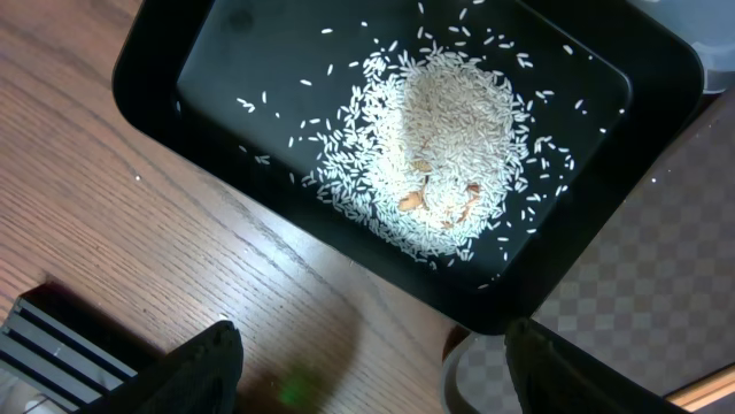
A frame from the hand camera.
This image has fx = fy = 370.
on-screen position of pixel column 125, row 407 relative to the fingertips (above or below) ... Below
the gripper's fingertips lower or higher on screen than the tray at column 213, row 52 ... Lower
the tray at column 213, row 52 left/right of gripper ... Left
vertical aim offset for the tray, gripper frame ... Up by 5.7 centimeters
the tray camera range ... 23.1 centimeters
